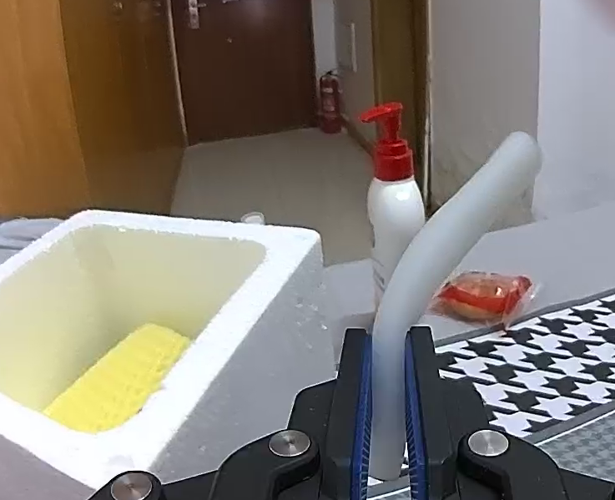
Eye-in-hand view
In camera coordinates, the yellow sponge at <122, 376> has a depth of 27.9 centimetres.
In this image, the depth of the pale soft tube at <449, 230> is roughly 12.2 centimetres.
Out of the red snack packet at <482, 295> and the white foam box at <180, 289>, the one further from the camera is the red snack packet.
